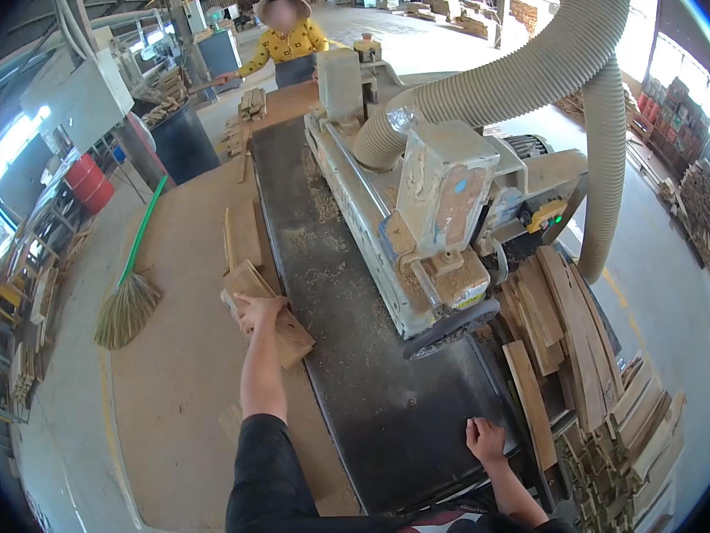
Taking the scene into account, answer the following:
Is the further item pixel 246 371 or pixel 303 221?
pixel 303 221

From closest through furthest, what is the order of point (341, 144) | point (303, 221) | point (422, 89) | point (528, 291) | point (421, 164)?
point (421, 164) < point (422, 89) < point (528, 291) < point (341, 144) < point (303, 221)

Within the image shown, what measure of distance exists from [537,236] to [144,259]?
1.506 m

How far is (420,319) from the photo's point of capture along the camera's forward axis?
0.549 m

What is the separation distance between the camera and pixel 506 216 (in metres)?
0.636

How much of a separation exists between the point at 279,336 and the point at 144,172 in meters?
1.418

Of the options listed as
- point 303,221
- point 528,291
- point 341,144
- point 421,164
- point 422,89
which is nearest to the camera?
point 421,164

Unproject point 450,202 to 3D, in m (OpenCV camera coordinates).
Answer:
(0.154, -0.103, 0.412)

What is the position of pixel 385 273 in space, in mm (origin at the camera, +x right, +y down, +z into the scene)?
(67, 14, 594)

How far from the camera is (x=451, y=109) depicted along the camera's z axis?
45.5 centimetres

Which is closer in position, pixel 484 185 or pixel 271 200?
pixel 484 185

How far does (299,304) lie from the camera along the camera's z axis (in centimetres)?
73.2

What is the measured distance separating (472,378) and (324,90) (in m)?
0.935

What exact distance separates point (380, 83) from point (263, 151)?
63.6cm

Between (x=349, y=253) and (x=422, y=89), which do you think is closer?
(x=422, y=89)

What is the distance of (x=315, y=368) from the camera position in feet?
2.114

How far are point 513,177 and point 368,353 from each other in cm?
52.9

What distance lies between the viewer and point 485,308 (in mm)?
409

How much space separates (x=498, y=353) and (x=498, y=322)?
0.085m

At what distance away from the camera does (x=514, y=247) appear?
76.1 cm

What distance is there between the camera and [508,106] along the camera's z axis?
1.271ft

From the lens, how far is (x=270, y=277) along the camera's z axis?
0.803 metres

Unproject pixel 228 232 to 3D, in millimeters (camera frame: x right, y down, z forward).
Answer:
(-452, -119, 896)
